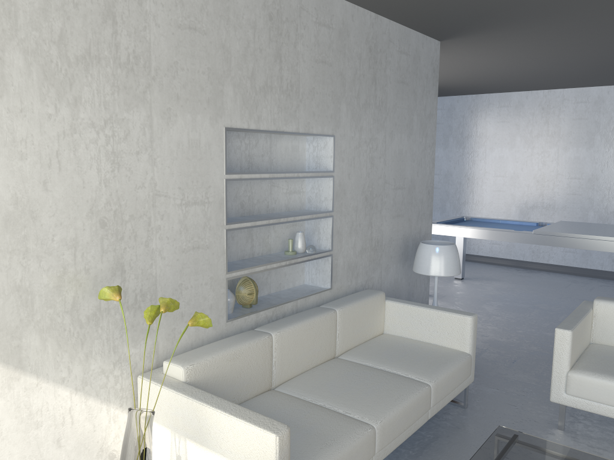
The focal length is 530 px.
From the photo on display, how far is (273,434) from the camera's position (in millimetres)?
1814

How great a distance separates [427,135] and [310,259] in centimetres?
177

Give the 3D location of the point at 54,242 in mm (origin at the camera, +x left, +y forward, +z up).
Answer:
(940, 1978, -46)

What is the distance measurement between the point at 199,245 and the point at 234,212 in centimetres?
50

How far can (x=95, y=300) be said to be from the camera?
2131mm

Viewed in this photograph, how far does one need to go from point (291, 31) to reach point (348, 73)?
585 mm

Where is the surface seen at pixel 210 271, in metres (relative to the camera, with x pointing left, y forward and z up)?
(0.47, 2.61, -0.20)

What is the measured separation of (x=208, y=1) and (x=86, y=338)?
1580 millimetres

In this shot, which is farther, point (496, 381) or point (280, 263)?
point (496, 381)

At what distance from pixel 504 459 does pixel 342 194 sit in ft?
5.82

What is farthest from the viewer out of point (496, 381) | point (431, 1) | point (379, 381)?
point (496, 381)

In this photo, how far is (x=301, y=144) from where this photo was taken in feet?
11.2

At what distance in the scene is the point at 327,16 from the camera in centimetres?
316

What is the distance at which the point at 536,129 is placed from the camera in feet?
24.2

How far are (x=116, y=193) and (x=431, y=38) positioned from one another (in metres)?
3.07

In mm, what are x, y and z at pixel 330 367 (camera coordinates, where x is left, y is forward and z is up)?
(-128, 2949, -763)

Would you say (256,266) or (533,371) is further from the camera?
(533,371)

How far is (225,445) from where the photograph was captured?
77.5 inches

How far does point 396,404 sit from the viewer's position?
99.3 inches

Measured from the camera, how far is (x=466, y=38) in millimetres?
4273

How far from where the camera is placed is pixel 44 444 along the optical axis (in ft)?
6.63

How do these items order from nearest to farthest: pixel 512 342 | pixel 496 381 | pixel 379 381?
pixel 379 381
pixel 496 381
pixel 512 342

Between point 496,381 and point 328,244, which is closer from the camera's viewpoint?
point 328,244
